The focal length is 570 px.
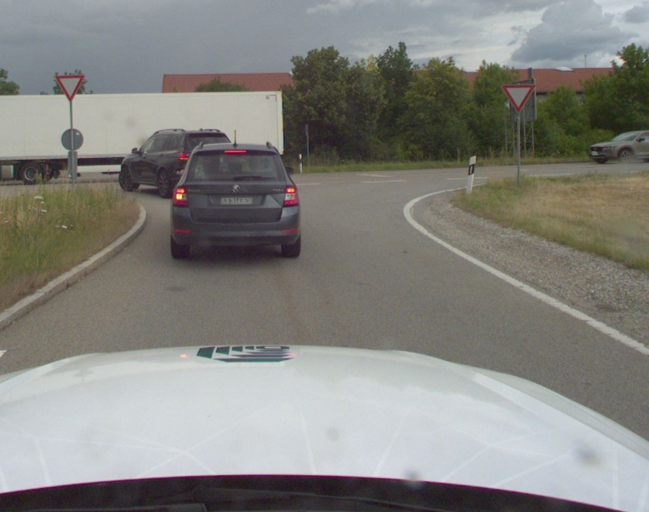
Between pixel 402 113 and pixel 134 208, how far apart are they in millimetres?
38713

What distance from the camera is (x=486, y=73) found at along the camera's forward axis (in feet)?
158

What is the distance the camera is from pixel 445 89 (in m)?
42.1

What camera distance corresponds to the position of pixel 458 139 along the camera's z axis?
130ft

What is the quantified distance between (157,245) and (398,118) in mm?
36127

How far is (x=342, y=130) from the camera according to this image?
3869cm

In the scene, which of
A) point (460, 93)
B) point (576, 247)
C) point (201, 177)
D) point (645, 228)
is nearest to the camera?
point (201, 177)

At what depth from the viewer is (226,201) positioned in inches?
257

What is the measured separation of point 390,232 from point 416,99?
1321 inches

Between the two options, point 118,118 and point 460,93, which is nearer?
point 118,118

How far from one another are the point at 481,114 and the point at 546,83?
26.9 metres

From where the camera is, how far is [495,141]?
132ft

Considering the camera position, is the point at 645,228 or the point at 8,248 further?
the point at 645,228

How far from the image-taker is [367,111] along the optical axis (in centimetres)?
3851

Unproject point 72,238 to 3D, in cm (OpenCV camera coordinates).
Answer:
(-334, -19, 723)

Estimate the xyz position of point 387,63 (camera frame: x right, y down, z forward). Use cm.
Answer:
(514, -1553, 4587)

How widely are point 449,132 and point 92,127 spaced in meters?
24.3

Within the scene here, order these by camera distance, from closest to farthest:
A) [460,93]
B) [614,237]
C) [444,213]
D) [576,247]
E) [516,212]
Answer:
[576,247] < [614,237] < [516,212] < [444,213] < [460,93]

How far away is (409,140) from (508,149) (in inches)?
256

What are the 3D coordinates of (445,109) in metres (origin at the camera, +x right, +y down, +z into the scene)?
(8.49, -10.34, 41.04)

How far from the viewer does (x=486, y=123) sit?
1592 inches

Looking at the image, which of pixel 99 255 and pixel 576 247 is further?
pixel 576 247

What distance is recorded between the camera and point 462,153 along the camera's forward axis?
39598 mm
